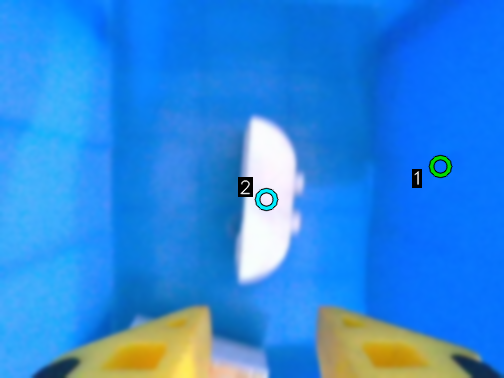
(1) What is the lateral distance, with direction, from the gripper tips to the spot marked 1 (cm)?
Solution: Right: 6.6cm
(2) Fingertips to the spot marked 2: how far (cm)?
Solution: 4.9cm
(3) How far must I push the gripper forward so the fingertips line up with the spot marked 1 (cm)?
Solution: 4.5cm
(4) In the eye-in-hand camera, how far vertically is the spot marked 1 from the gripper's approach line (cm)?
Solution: Up: 3.1cm
